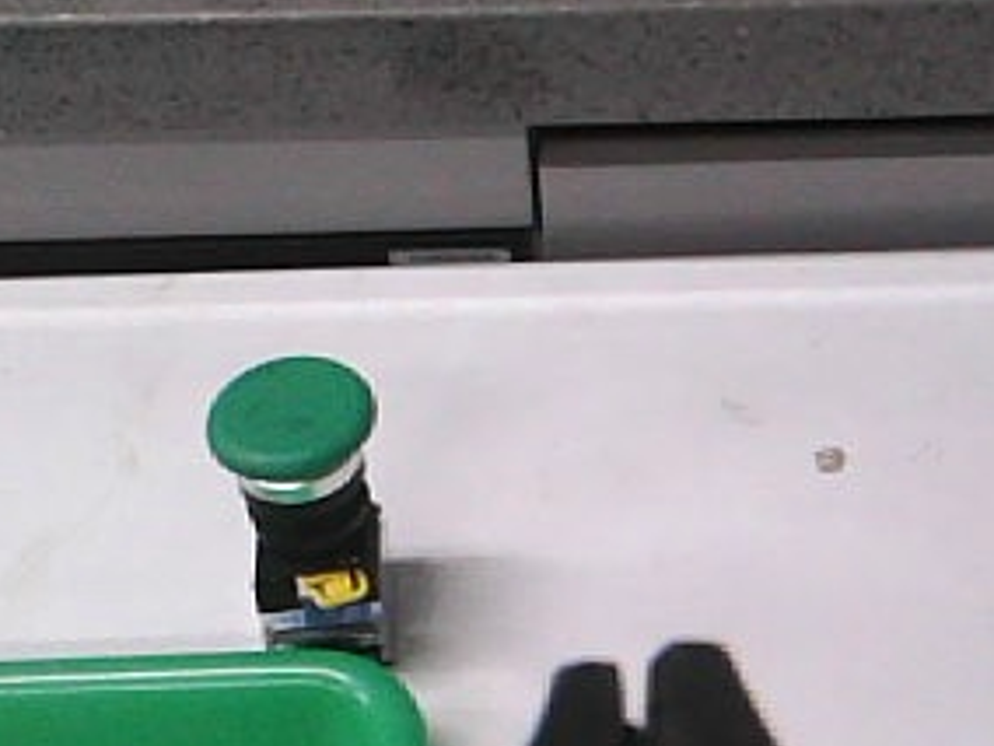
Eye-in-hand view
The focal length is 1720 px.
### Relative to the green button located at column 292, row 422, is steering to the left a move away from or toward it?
toward

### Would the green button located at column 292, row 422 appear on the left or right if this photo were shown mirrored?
right

